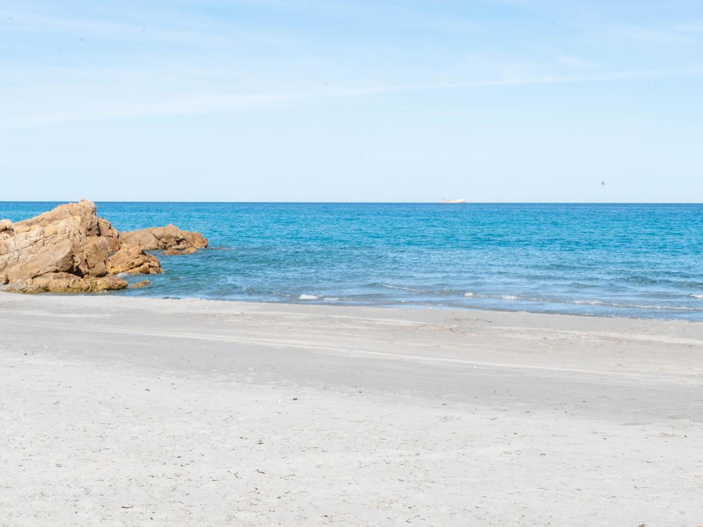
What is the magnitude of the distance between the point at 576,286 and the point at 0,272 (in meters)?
24.9

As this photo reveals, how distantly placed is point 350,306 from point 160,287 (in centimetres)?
1027

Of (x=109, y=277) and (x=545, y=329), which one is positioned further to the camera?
(x=109, y=277)

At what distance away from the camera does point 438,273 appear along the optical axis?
3611 cm

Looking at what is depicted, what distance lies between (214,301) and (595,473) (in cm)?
1982

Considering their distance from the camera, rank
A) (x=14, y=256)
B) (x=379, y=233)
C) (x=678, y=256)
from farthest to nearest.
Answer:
1. (x=379, y=233)
2. (x=678, y=256)
3. (x=14, y=256)

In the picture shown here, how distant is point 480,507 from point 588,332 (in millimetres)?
13431

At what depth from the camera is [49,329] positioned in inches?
716

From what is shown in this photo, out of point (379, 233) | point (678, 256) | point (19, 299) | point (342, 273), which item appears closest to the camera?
point (19, 299)

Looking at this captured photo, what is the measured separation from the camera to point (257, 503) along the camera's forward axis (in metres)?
6.76

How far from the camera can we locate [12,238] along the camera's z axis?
103ft

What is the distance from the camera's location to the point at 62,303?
24.4 meters

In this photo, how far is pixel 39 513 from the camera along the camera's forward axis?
21.0 ft

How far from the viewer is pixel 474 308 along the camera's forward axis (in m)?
24.3

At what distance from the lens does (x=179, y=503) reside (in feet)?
22.1

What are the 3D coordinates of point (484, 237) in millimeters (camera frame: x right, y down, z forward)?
(13393, -2634, 70242)

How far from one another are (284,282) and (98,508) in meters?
26.4

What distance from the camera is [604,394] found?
460 inches

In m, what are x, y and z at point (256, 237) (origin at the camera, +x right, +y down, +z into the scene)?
(-9.62, -2.59, 70.35)

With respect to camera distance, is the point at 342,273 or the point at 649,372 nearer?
the point at 649,372

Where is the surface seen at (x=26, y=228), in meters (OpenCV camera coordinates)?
(-16.20, -1.75, 34.85)

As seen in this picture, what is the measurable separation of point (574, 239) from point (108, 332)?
5589 centimetres

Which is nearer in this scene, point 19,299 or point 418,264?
point 19,299
